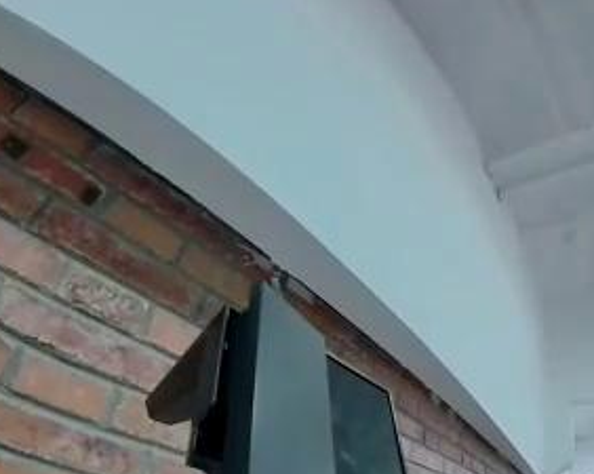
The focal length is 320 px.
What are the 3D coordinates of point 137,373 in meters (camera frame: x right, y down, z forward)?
(-0.197, 0.158, 0.336)

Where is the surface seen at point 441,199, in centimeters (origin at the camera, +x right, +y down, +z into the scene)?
(40.9, -12.2, 91.3)

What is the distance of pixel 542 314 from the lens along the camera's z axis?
2.09 metres

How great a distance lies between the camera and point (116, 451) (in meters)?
0.28

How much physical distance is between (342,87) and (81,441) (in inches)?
29.64

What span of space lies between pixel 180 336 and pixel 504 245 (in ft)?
5.47

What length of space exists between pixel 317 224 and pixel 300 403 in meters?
0.36

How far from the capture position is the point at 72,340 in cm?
30.2

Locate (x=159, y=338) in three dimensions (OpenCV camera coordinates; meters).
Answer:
(-0.180, 0.123, 0.374)

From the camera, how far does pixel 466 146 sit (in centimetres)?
149.8

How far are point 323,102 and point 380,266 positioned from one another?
1.017 feet

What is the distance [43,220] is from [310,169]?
362mm

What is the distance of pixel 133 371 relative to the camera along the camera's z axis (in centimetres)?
33.3

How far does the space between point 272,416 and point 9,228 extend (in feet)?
1.30

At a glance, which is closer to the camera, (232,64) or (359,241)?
(232,64)

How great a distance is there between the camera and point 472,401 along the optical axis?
0.73m

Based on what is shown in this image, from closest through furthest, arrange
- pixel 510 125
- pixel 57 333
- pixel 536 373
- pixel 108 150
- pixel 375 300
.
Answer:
pixel 57 333 → pixel 108 150 → pixel 375 300 → pixel 536 373 → pixel 510 125

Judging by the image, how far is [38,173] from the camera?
350 millimetres

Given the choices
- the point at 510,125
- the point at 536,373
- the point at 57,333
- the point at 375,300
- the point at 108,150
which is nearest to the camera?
the point at 57,333

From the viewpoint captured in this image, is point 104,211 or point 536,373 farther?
point 536,373

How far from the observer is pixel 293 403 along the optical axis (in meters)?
0.10

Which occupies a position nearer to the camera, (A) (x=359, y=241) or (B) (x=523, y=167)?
(A) (x=359, y=241)

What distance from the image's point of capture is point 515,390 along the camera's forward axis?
108.8cm
